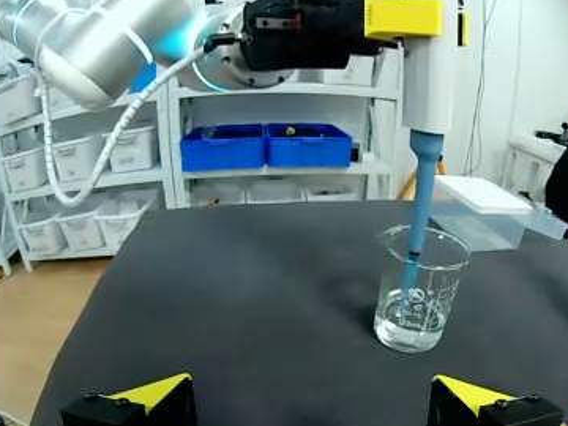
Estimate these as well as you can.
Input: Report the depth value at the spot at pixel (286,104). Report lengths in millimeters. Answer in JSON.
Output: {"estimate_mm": 2101}
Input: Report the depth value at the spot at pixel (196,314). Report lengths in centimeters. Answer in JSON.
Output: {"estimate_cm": 27.6}
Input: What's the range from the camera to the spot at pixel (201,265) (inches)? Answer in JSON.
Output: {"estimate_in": 13.9}
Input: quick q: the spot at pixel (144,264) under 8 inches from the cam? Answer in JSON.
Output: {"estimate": false}
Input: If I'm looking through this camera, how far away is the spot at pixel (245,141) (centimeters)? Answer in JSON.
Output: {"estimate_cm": 156.1}
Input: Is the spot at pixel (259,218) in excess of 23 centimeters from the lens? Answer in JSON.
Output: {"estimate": true}
